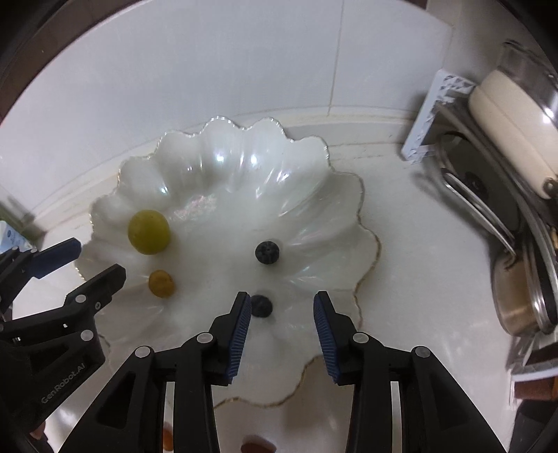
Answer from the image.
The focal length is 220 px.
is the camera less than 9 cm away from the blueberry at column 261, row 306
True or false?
false
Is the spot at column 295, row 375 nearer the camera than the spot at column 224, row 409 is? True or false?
true
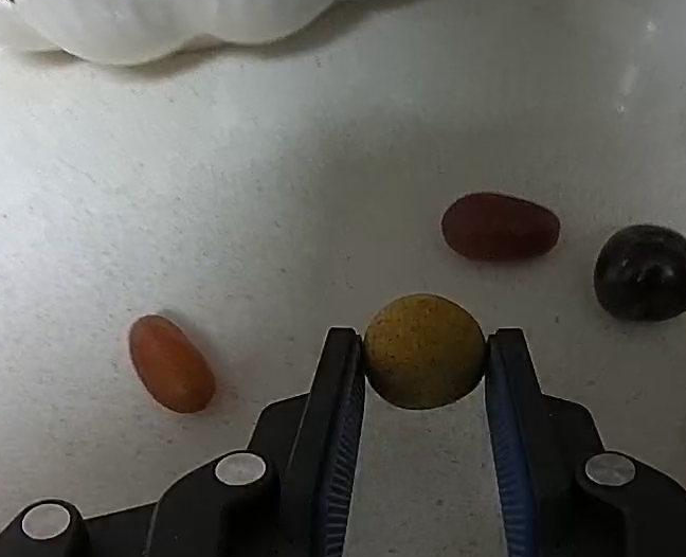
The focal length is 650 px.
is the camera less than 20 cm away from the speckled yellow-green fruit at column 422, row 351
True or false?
true
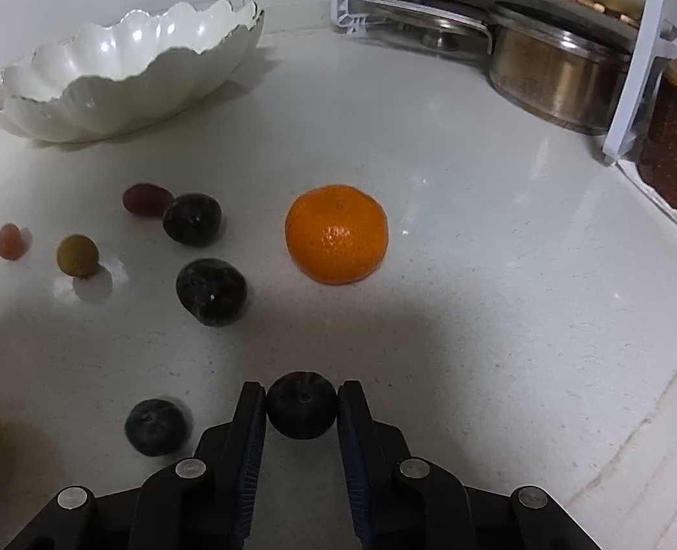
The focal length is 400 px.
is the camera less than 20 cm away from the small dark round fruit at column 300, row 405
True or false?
true
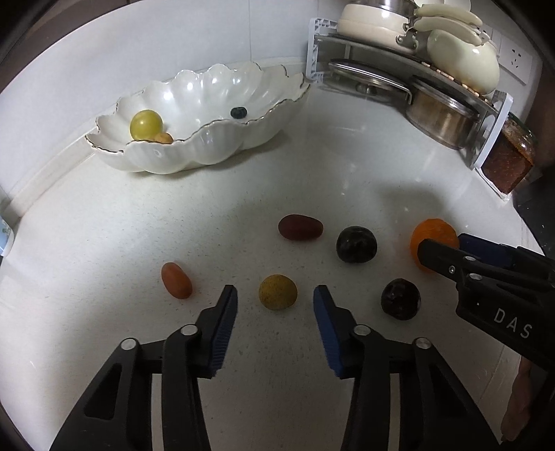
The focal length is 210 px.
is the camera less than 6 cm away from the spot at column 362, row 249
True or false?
false
